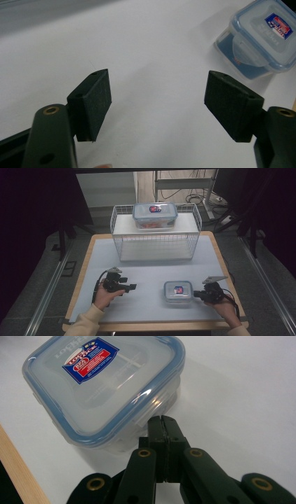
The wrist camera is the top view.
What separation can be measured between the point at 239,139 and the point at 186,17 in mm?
211

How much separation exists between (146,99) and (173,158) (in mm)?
62

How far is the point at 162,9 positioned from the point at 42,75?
7.21 inches

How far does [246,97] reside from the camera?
7.3 cm

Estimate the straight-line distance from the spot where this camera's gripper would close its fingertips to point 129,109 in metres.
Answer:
0.05

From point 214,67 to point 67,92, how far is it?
0.602ft

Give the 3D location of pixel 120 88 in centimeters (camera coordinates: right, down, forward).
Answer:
(-2.7, 0.4, 15.4)

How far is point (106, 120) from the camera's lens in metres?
0.14

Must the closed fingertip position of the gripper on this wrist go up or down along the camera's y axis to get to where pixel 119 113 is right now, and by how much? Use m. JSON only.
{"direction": "down", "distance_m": 0.032}

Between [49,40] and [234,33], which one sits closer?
[49,40]

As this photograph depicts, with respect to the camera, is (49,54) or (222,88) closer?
(222,88)

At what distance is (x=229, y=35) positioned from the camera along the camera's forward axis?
0.21 m

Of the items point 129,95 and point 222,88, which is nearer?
point 222,88

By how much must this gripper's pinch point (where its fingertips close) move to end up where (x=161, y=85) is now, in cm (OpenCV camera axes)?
(1.1, 0.6, 6.4)

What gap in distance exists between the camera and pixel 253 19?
202 mm

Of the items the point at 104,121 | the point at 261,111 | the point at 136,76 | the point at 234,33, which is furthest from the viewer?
the point at 234,33

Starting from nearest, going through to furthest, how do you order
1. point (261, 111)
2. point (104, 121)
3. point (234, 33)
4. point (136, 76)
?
point (261, 111) → point (104, 121) → point (136, 76) → point (234, 33)

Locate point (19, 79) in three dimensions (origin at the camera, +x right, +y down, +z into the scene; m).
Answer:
(-0.109, -0.004, 0.127)

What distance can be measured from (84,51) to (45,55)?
35mm

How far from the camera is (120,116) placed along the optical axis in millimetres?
142

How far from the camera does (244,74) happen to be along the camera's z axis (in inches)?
8.66

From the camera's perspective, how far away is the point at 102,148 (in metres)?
0.12

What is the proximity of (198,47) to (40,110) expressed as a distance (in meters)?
0.20

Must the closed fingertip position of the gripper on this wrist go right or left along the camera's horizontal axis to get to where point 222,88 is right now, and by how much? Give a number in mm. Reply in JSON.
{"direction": "right", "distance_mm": 39}

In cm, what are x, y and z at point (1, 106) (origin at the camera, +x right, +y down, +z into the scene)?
(-11.3, 1.7, 11.5)

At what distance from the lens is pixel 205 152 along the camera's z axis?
0.15 meters

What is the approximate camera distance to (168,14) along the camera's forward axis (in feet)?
0.75
